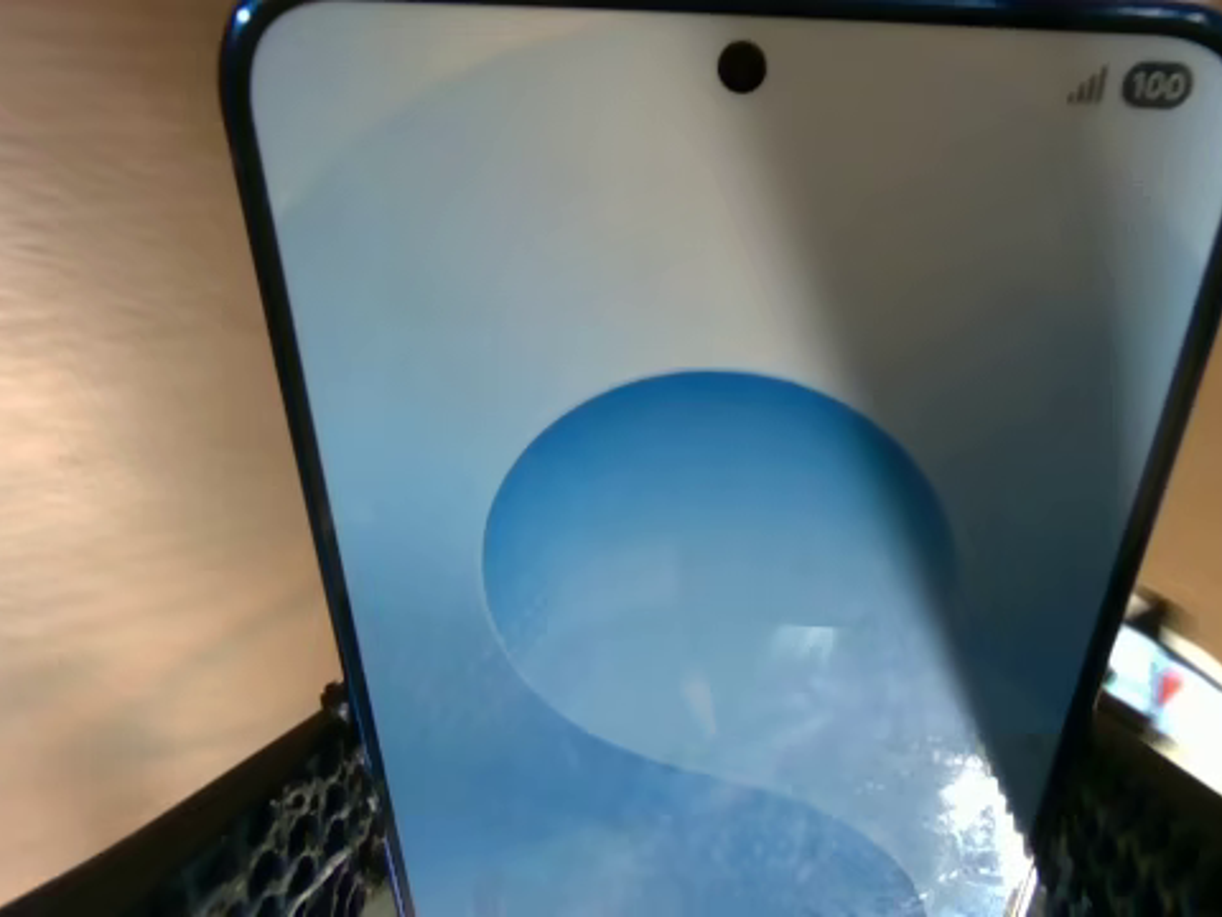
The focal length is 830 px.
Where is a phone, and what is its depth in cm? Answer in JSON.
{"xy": [747, 276], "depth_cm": 6.9}
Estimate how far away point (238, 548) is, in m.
0.222
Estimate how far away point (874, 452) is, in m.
0.075
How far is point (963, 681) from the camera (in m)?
0.085
